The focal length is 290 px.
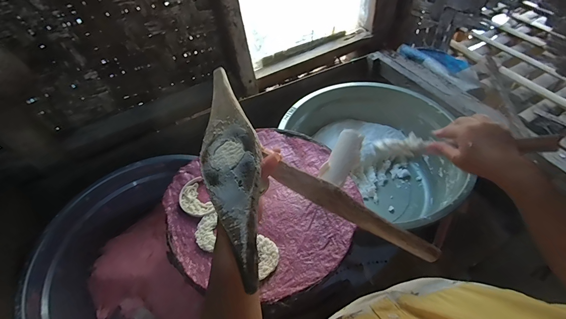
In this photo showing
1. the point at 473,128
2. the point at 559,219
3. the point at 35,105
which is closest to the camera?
the point at 559,219

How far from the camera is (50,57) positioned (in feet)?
2.188

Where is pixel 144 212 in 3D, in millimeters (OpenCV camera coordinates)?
(-329, 124, 696)

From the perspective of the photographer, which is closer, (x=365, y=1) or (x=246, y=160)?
(x=246, y=160)

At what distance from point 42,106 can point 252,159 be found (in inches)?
28.27

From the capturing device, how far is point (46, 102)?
2.350 feet

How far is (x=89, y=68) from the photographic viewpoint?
2.365ft

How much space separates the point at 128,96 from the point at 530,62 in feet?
3.693

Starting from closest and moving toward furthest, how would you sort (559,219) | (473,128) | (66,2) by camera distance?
(559,219), (473,128), (66,2)

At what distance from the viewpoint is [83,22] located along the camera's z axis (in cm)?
65.4

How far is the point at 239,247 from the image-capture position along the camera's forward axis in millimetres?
250

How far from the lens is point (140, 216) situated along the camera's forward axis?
0.693 m

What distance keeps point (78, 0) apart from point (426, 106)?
81.3 centimetres

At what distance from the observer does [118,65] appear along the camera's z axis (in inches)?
29.40

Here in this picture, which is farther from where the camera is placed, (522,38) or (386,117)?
(522,38)

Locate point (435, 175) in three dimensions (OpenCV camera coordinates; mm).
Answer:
(374, 39, 722)

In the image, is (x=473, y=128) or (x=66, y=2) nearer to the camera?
(x=473, y=128)

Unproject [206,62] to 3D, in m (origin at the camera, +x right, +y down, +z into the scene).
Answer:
(-0.219, -0.276, 0.837)

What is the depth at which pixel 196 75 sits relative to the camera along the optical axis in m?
0.849

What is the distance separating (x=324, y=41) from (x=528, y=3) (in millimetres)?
501

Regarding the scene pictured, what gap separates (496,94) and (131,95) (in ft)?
3.236

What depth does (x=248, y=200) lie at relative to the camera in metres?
0.272

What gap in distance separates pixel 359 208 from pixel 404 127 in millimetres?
517
